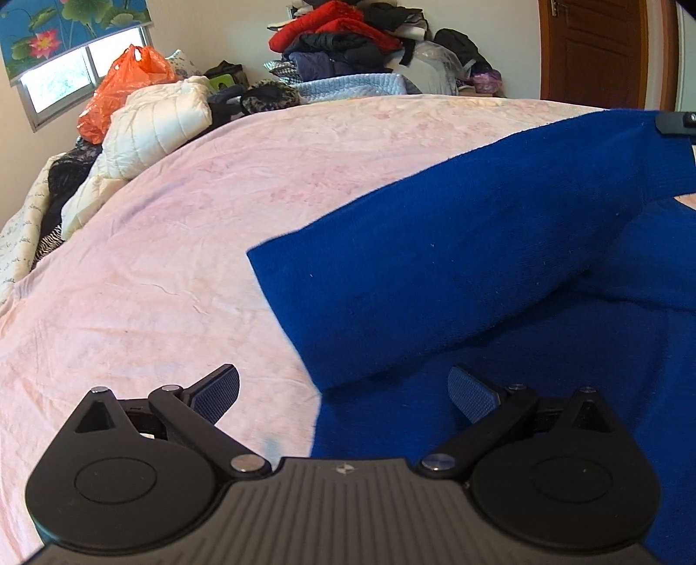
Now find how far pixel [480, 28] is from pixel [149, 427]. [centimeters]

approx. 249 centimeters

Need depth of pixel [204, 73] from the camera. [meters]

approx. 2.14 meters

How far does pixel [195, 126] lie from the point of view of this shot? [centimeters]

approx. 60 centimeters

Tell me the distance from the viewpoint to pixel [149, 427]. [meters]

approx. 0.08 meters

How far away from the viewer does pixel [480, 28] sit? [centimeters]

approx. 151 centimeters

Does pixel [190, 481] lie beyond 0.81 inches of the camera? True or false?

true

